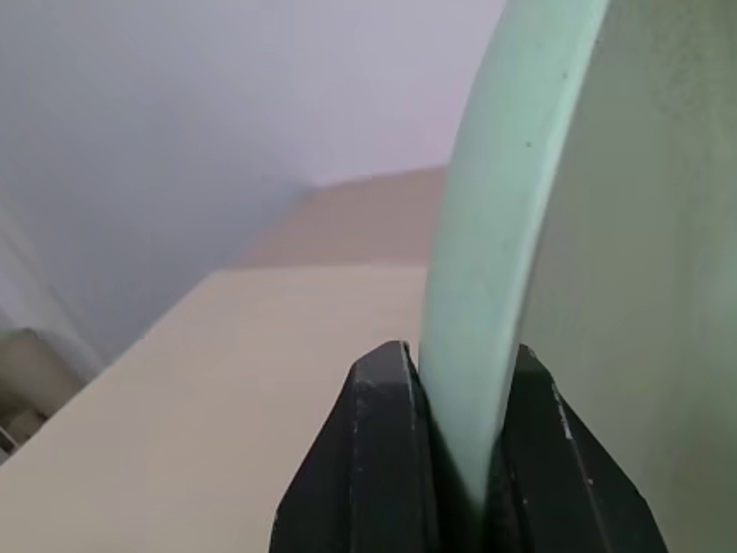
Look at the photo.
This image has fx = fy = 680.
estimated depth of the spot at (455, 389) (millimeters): 68
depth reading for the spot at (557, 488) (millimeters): 61
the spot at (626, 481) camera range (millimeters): 65
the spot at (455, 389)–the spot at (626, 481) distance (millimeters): 19
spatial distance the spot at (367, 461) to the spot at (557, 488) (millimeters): 18
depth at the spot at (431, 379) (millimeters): 71
